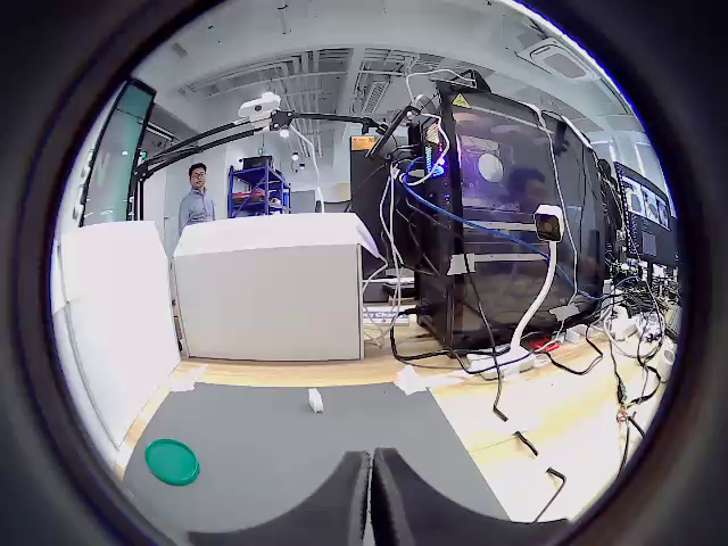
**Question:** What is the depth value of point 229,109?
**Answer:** 3.812 m.

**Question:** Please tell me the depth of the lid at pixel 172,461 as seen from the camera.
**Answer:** 0.202 m.

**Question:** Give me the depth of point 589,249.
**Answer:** 0.540 m.

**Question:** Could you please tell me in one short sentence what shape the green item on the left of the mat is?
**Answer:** The green item is round and flat.

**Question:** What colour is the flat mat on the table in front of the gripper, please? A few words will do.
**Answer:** Dark grey

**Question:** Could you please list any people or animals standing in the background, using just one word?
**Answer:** Man

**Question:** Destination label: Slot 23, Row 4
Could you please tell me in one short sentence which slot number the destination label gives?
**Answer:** The label gives slot 23.

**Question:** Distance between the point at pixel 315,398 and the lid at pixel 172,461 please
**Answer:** 0.232 m.

